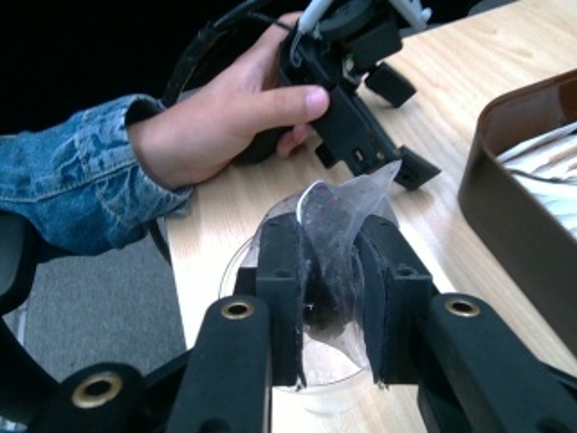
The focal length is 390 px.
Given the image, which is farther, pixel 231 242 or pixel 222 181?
pixel 222 181

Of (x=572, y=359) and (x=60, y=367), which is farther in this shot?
(x=60, y=367)

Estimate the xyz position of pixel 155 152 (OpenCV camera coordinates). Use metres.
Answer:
(-0.091, -0.044, 0.269)

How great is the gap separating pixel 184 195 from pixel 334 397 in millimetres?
175

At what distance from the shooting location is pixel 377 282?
80mm

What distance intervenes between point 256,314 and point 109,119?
0.780ft

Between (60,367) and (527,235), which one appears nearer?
(527,235)

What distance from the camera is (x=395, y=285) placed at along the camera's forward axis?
74 mm

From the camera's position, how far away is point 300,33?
229 millimetres

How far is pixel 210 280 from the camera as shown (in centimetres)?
26.5

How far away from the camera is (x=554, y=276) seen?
7.62 inches

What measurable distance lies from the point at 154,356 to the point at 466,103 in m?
0.760

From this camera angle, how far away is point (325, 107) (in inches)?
9.05

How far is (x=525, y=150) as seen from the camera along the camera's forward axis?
0.240 m

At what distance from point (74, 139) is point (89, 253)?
0.308ft

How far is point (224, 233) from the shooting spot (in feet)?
0.943

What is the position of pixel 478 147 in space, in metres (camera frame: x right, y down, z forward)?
(0.108, -0.039, 0.220)
